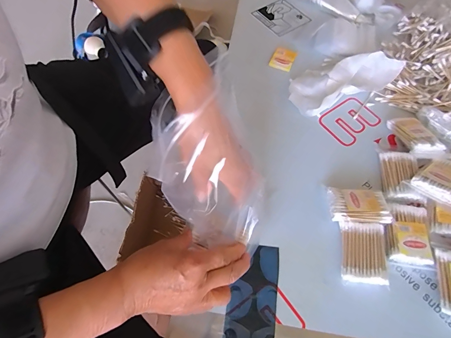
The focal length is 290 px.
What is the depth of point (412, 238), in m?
0.372
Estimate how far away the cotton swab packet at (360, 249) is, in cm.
37.1
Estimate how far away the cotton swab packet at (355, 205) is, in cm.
39.5
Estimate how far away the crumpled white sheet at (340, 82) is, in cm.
49.7
